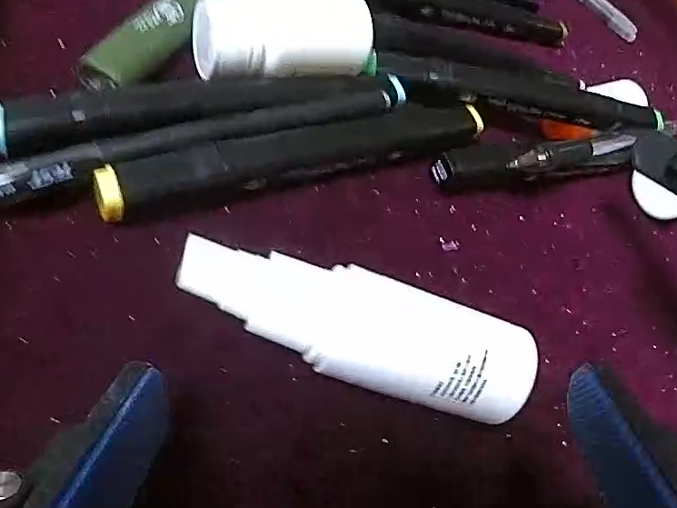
**Question:** Of the white pill bottle at column 286, row 35 or the green tube at column 148, row 35, which one would someone be wrong to call the one on the right in this photo?
**Answer:** the green tube

**Question:** Scanning the image left to right, which of the white pill bottle at column 286, row 35 or the green tube at column 148, row 35 would the arm reach last?
**Answer:** the white pill bottle

